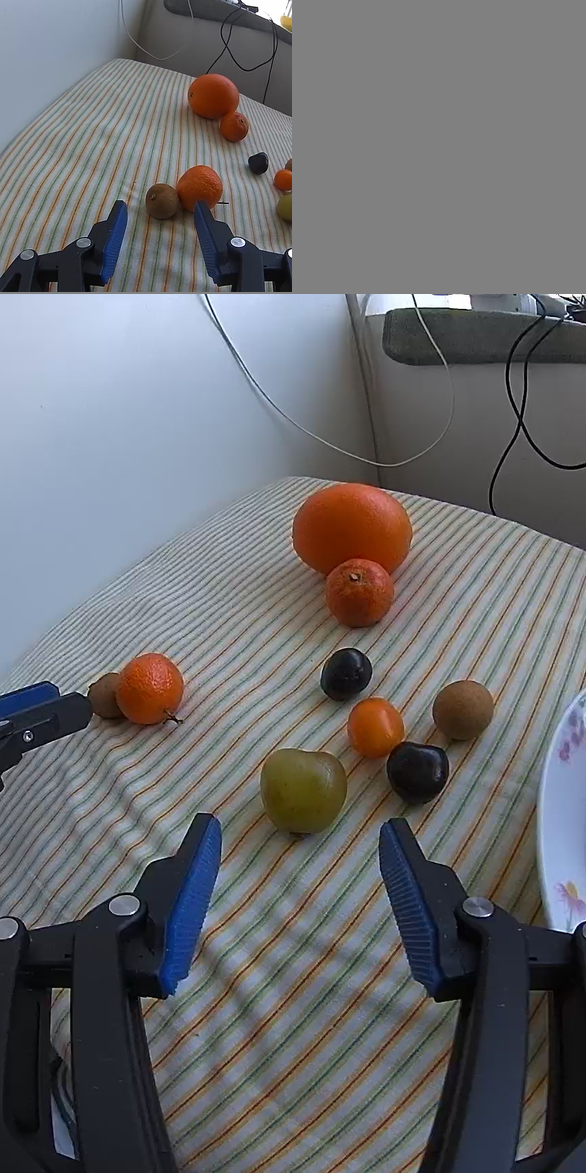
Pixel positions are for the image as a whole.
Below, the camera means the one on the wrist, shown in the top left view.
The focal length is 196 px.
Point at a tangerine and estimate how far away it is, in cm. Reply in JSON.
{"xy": [199, 187], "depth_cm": 15.1}
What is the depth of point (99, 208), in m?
0.156
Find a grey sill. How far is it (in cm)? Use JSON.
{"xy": [227, 10], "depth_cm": 40.0}
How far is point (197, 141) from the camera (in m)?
0.246
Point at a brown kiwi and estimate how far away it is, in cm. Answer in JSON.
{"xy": [162, 200], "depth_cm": 14.4}
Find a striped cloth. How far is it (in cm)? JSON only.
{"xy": [88, 141], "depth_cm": 20.6}
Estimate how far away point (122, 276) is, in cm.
11.5
